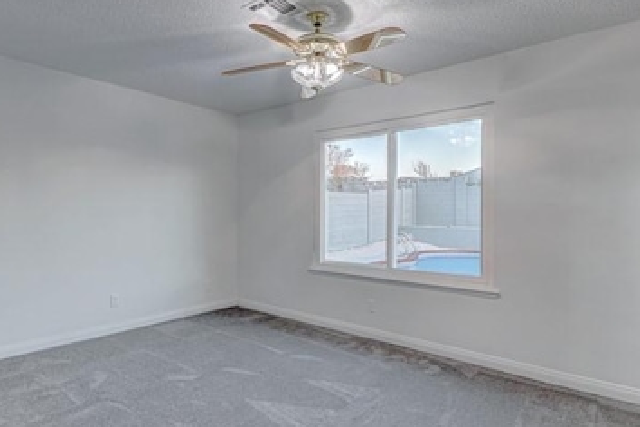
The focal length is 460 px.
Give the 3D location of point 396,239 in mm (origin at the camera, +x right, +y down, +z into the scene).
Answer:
(718, 249, 4403)

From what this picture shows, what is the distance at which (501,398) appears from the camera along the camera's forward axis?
311cm

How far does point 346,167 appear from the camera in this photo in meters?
4.88

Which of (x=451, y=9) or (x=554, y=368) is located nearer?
(x=451, y=9)

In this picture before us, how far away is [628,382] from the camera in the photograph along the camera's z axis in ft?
10.2

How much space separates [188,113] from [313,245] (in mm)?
2075

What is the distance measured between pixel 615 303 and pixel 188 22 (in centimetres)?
340

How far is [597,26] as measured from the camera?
10.5 ft

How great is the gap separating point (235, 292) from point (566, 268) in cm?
373

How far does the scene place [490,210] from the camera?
3.74m

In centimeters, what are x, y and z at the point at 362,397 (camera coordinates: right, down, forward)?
(28, 123, 309)

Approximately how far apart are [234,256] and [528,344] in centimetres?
347

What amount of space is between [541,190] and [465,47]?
3.99 ft

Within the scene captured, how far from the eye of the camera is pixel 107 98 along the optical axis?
14.4 feet

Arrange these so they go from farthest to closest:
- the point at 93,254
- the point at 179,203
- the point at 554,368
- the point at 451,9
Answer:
the point at 179,203, the point at 93,254, the point at 554,368, the point at 451,9

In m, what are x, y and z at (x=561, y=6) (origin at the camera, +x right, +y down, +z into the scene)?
(1.46, -1.26, 2.88)

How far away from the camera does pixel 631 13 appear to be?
2998 millimetres

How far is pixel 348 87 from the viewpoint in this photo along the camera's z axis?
462 cm

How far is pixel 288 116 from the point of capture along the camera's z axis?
5225mm

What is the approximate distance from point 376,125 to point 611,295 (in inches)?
93.5

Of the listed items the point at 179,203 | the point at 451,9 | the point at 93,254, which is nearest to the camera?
the point at 451,9

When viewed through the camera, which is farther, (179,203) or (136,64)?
(179,203)

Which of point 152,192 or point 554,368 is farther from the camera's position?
point 152,192
